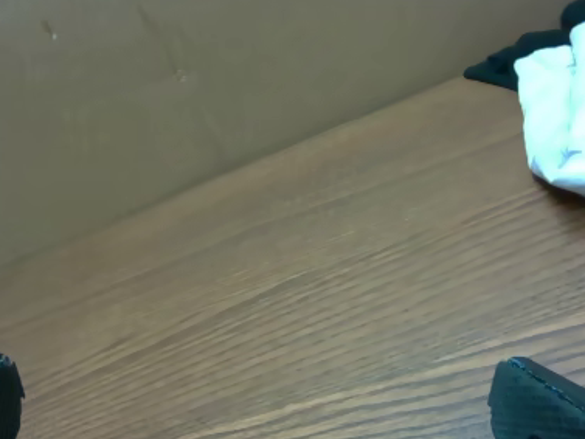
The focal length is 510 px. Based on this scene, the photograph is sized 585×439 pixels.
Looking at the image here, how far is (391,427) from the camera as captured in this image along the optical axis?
0.921 feet

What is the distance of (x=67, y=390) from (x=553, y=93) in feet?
1.59

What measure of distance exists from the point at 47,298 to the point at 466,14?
0.57 m

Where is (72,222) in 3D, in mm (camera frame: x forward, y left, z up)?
(667, 301, -4)

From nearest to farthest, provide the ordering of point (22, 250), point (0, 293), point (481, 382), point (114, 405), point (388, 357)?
1. point (481, 382)
2. point (388, 357)
3. point (114, 405)
4. point (0, 293)
5. point (22, 250)

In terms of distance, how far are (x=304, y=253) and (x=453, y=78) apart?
0.32m

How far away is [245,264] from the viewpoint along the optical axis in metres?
0.46

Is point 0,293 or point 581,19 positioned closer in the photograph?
point 581,19

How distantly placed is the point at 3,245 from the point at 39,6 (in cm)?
34.0

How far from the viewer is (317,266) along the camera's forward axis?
1.373ft

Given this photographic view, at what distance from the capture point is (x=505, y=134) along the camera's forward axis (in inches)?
18.33

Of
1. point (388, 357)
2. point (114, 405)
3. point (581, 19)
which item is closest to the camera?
point (388, 357)

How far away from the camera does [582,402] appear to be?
7.6cm

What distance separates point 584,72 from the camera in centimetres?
43.4

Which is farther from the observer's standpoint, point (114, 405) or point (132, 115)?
point (132, 115)

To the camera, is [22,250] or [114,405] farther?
[22,250]

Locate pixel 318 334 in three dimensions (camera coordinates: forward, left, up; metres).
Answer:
(0.356, -0.018, -0.079)

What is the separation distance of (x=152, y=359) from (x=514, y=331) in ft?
0.87

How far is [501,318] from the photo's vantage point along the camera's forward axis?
0.31 m

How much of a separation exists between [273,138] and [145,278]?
24.0 cm

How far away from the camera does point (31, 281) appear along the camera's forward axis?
615 mm

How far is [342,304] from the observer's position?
0.37m

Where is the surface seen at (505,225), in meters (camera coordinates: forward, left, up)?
(0.372, -0.151, -0.004)
